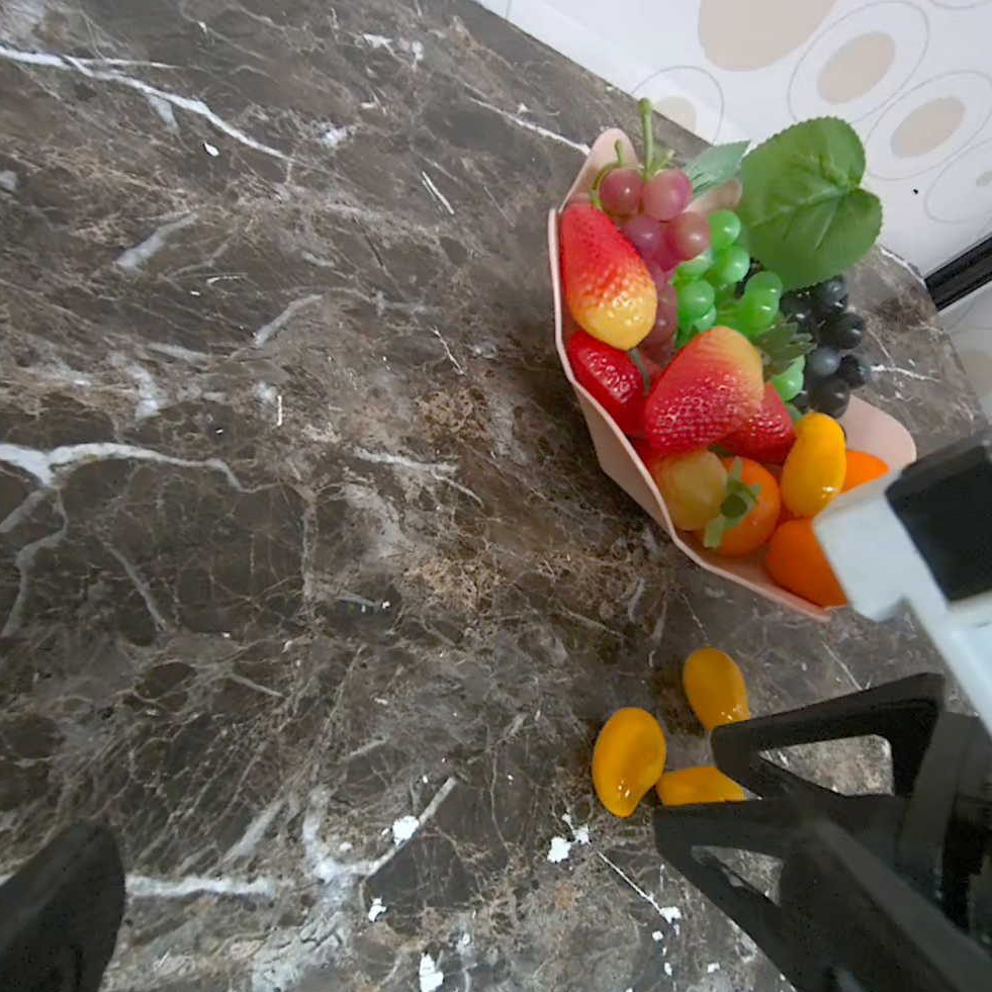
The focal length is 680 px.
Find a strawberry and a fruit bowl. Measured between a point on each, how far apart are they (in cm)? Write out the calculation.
Strawberry: pixel (603, 272), depth ≈ 27.0 cm
Fruit bowl: pixel (879, 433), depth ≈ 38.6 cm
Gap in the image plane ≈ 19.1 cm
Depth gap = 38.6 − 27.0 = 11.6 cm
Distance = √(gap in the image plane² + depth gap²) = √(19.1² + 11.6²) = 22.3 cm
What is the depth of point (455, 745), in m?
0.245
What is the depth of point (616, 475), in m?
0.292
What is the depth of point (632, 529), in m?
0.339
